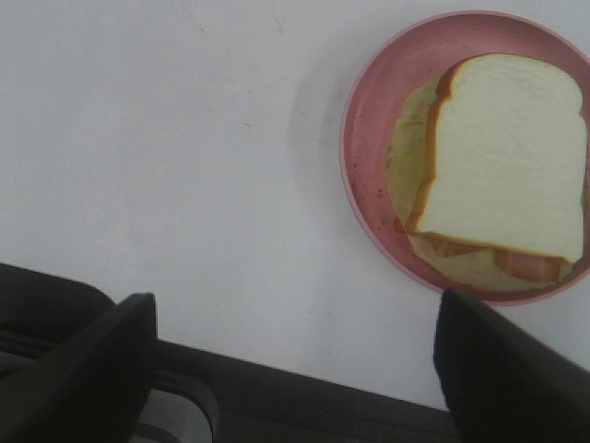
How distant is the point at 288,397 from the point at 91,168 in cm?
21.8

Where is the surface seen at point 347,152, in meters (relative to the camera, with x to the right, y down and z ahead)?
(0.038, -0.049, 0.338)

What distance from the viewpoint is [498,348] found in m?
0.092

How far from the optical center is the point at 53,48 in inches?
13.90

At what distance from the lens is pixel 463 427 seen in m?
0.108

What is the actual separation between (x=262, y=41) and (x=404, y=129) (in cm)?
12.8

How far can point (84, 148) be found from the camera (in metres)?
0.346

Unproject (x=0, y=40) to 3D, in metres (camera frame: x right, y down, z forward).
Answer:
(-0.219, -0.135, 0.352)

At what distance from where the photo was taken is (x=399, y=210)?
0.332 metres

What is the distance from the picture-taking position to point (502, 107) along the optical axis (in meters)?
0.312

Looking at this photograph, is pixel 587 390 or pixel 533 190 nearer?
pixel 587 390

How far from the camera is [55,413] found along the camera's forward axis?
0.072m

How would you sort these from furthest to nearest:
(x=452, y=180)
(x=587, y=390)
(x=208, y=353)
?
(x=208, y=353), (x=452, y=180), (x=587, y=390)

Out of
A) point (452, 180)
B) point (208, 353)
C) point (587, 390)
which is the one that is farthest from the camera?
point (208, 353)

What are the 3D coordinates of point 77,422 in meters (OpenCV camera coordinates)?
(-0.036, 0.033, 0.080)

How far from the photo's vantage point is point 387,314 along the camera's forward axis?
0.341 metres

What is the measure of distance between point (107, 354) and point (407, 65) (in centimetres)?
32.2

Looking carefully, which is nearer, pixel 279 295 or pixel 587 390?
pixel 587 390

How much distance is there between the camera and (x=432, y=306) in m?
0.344

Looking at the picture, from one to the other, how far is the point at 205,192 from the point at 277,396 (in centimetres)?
15.7

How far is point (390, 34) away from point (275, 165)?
0.454ft

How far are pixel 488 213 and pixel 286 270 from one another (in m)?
0.141

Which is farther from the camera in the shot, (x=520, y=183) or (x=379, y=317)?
(x=379, y=317)
